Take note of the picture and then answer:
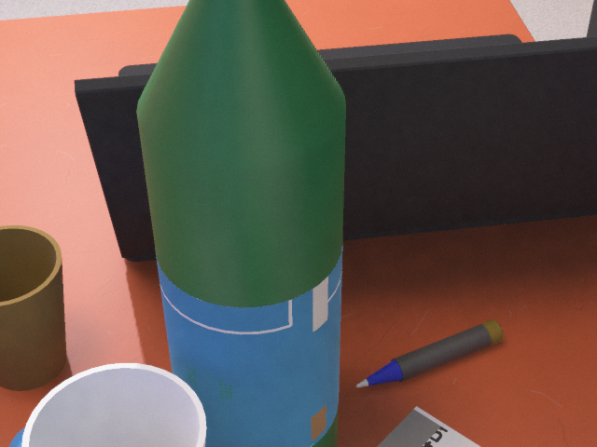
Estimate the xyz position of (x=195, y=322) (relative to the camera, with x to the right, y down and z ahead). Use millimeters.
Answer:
(-47, 45, 463)

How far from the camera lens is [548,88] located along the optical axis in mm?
550

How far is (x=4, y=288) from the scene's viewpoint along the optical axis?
2.032 feet

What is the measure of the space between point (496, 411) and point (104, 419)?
0.234 meters

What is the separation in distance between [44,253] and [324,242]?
22.5 centimetres

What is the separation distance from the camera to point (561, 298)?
666mm

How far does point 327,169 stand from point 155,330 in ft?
0.875

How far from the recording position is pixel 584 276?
26.85 inches

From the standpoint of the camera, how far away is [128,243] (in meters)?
0.668

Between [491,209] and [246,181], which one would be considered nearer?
[246,181]

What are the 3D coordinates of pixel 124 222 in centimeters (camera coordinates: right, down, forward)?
(-10.9, -0.1, 63.6)

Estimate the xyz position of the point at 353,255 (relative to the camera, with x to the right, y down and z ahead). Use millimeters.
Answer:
(37, 22, 699)

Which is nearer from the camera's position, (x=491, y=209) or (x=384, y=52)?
(x=491, y=209)

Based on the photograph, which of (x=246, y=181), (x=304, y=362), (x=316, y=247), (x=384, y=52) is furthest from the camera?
(x=384, y=52)

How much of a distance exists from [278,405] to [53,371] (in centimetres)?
18.3

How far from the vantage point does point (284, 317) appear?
1.494 ft

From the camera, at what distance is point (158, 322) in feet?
2.143

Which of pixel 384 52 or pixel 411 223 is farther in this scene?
pixel 384 52

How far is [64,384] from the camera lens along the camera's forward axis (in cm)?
47.2

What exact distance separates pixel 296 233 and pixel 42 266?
238mm

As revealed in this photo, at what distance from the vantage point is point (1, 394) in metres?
0.610

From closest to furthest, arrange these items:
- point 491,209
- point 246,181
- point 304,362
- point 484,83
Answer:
point 246,181, point 304,362, point 484,83, point 491,209

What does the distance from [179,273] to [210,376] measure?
63 millimetres
